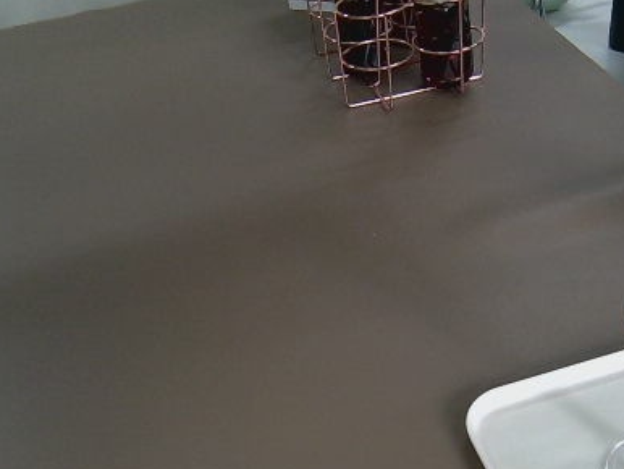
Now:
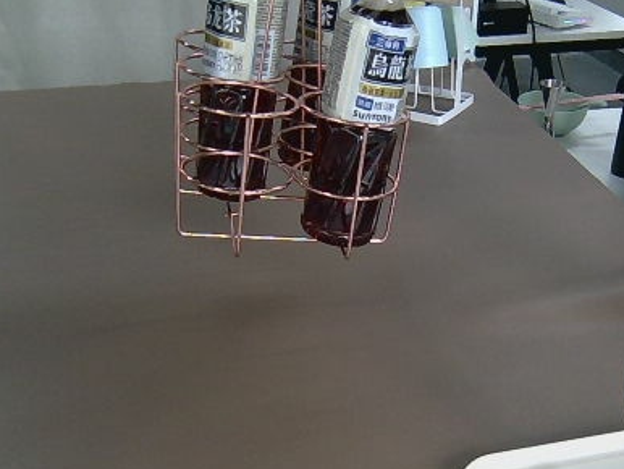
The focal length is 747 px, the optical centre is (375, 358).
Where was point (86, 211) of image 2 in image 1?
[55, 163]
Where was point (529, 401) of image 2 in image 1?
[533, 324]
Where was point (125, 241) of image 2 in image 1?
[98, 193]
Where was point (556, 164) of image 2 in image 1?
[548, 50]
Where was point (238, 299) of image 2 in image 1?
[221, 245]
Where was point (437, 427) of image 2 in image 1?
[438, 363]
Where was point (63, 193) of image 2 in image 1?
[29, 146]
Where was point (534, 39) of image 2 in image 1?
out of view
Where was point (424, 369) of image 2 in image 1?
[420, 300]
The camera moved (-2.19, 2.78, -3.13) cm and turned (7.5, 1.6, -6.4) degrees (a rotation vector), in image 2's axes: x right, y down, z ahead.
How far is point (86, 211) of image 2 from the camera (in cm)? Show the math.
Match in image 1: (55, 163)
Lens distortion: small
Without the rotation = (55, 163) rotated by (-7.5, -1.6, 6.4) degrees = (58, 228)
Disparity in x = 58 − 86 = -28 px
Pixels from centre = 58 − 375 = -317 px
Depth = (focal length × move right − pixels from centre × move ahead) ÷ disparity = (747 × (-2.19) − (-317) × (-3.13)) ÷ (-28) = (-1635.93 − 992.21) ÷ (-28) = -2628.14 ÷ (-28) = 93.9 cm
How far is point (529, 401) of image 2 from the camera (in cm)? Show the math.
Match in image 1: (533, 324)
Lens distortion: small
Without the rotation = (533, 324) rotated by (-7.5, -1.6, 6.4) degrees = (509, 438)
Disparity in y = 438 − 401 = 37 px
Pixels from centre = 438 − 358 = 80 px
Depth = (focal length × move down − pixels from centre × move ahead) ÷ disparity = (747 × 2.78 − 80 × (-3.13)) ÷ 37 = (2076.66 − (-250.4)) ÷ 37 = 2327.06 ÷ 37 = 62.9 cm
